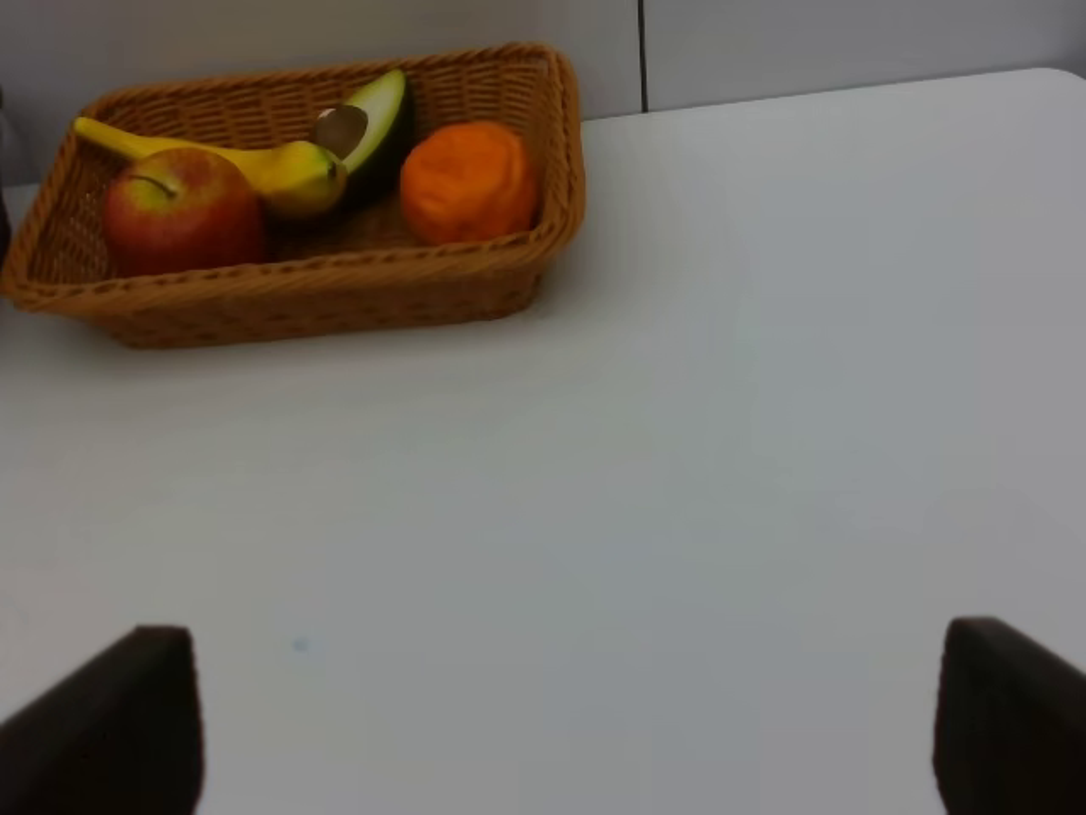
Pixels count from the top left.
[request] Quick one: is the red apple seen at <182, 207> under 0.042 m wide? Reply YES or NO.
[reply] NO.
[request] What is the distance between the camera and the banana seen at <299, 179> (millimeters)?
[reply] 537 mm.
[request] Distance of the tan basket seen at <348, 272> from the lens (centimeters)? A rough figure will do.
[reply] 48 cm.
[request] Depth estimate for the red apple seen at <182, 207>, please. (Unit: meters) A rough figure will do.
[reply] 0.50 m.
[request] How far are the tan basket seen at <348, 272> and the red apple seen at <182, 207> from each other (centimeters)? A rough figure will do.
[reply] 9 cm.
